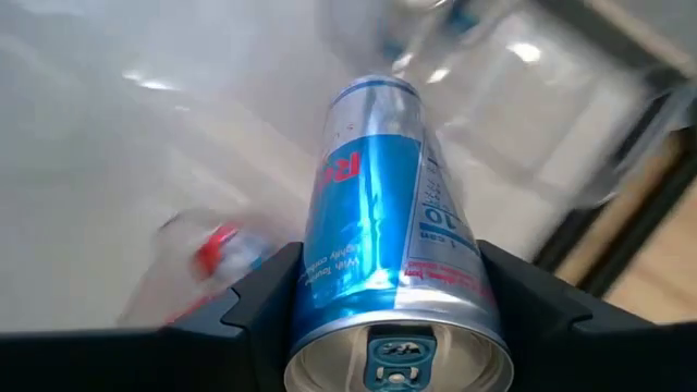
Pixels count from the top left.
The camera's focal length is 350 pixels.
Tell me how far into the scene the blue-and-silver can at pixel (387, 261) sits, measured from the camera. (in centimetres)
Roughly 7.0 centimetres from the viewpoint.

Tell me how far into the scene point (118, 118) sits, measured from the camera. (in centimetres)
Point (118, 118) sits about 35.7 centimetres away.

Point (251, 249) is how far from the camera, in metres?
I'd say 0.322 metres.

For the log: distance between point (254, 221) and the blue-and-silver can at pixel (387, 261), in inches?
Estimated: 12.4 inches.

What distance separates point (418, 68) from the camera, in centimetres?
Roughly 34.9 centimetres.

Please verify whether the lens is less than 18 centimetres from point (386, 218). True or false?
True

